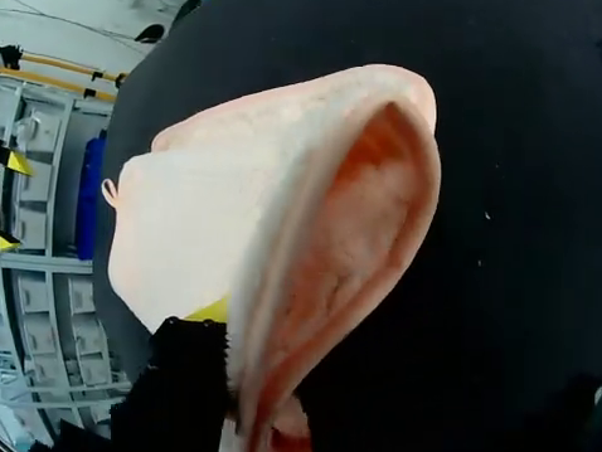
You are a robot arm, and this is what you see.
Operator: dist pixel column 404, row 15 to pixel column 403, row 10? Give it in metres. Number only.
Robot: 0.005
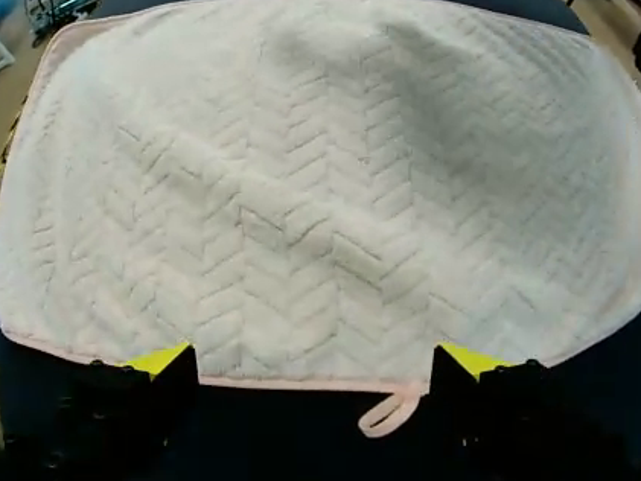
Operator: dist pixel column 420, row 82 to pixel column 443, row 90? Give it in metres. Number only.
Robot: 0.018
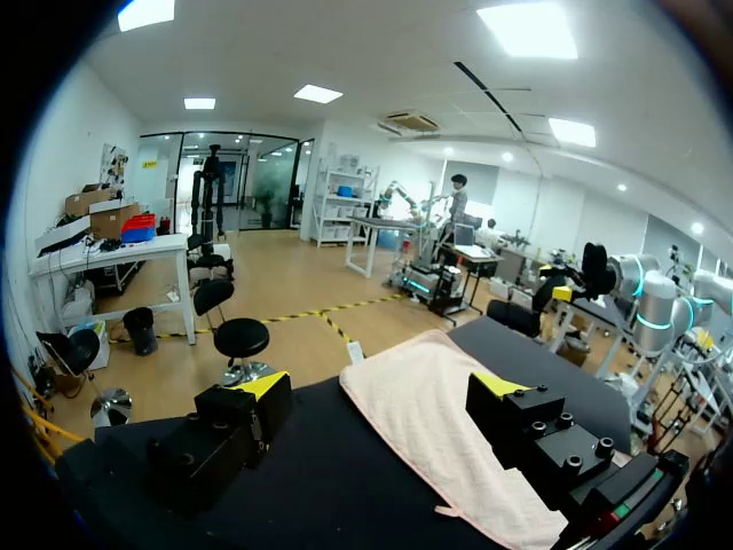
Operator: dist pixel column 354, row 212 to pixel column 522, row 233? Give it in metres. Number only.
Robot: 2.881
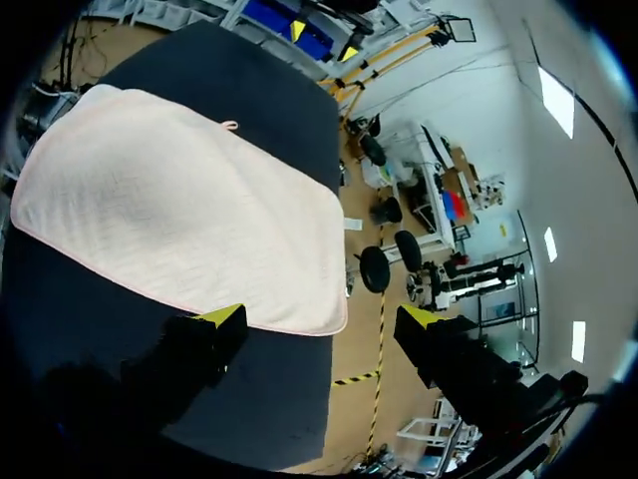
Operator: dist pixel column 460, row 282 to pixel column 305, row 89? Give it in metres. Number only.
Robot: 2.524
